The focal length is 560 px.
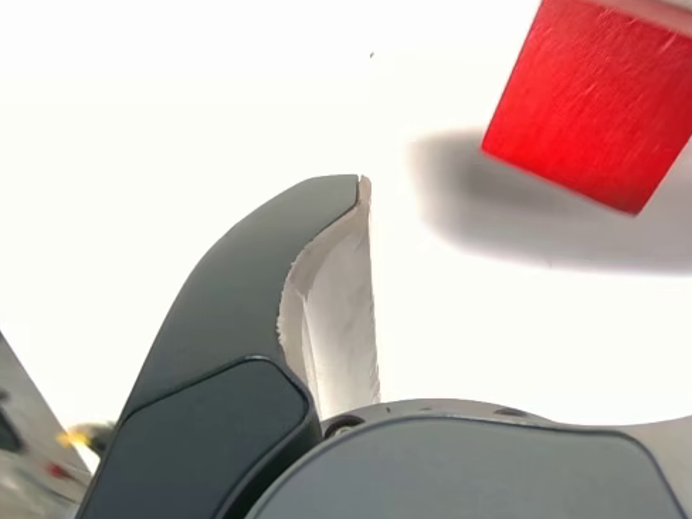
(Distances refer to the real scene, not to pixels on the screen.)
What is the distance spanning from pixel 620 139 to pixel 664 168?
0.012 m

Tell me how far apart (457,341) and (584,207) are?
0.077m

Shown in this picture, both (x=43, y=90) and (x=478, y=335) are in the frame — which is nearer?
(x=478, y=335)

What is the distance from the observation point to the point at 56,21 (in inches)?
8.91

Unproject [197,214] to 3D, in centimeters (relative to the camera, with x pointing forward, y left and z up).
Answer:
(24.9, 6.6, 2.0)

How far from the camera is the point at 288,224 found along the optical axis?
0.098 meters

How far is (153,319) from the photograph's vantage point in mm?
305

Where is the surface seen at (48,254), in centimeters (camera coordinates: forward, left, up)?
(31.6, 16.7, 0.3)

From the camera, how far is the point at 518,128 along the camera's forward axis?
0.439 feet

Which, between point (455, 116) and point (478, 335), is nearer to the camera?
point (455, 116)

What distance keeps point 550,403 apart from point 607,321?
0.047 meters

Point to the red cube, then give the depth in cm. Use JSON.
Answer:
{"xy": [611, 91], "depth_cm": 12.0}

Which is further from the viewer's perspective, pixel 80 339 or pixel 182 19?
pixel 80 339

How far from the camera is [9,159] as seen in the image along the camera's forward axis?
0.942 feet

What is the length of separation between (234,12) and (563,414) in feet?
0.645

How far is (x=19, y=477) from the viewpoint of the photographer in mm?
2230

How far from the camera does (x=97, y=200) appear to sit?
274 millimetres

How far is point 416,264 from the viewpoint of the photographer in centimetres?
21.4
